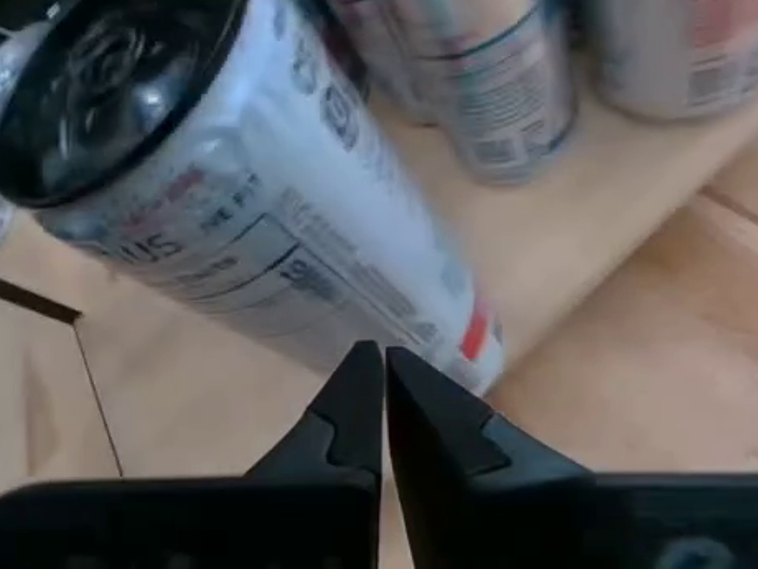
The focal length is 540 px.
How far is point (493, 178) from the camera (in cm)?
21.8
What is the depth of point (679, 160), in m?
0.193
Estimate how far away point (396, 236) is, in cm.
11.1
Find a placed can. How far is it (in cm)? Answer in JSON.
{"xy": [481, 22], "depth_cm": 15.0}
